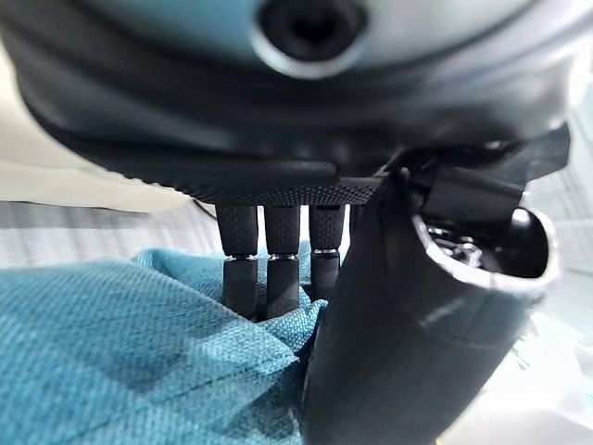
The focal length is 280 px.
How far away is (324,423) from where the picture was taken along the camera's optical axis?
0.263 ft

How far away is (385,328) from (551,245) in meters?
0.04

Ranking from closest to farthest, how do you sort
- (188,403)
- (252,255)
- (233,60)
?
(233,60) < (188,403) < (252,255)

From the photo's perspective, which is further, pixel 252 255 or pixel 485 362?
pixel 252 255

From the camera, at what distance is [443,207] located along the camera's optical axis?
0.208ft

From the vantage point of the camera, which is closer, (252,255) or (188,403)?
(188,403)

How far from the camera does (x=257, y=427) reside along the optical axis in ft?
0.27

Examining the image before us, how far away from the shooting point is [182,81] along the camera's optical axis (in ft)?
0.17

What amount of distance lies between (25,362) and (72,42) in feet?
0.24

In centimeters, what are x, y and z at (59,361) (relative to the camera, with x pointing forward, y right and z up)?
(7.2, -6.4, -3.3)

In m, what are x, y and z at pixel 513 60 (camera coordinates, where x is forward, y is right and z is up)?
(0.050, 0.037, 0.031)

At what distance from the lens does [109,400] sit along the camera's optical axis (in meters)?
0.07

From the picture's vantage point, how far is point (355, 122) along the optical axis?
5.9 centimetres

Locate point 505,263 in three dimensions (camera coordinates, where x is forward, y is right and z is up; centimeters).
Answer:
(6.6, 4.6, -0.7)

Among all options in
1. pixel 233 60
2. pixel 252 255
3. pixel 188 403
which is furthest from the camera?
pixel 252 255

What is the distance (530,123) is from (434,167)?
0.02 metres

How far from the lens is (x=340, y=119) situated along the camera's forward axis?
58 millimetres

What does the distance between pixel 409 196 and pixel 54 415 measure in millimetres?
95

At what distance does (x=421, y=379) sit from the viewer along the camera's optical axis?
0.07m

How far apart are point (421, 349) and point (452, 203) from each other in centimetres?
3.3

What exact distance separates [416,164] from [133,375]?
0.09 m

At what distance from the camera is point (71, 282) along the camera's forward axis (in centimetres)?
9.2
